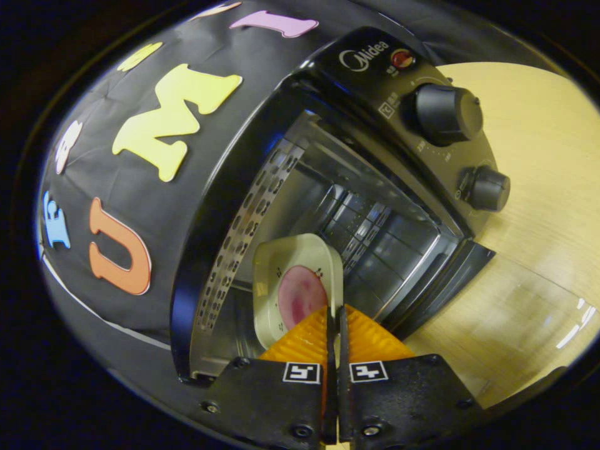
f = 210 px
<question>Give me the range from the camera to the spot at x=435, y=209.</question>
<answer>0.095m.</answer>
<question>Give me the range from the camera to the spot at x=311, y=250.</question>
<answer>0.172m.</answer>
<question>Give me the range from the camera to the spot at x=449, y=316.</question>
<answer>0.125m.</answer>
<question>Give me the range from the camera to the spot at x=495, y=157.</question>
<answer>0.133m.</answer>
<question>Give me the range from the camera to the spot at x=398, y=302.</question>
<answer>0.140m.</answer>
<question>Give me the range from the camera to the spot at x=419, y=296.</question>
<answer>0.128m.</answer>
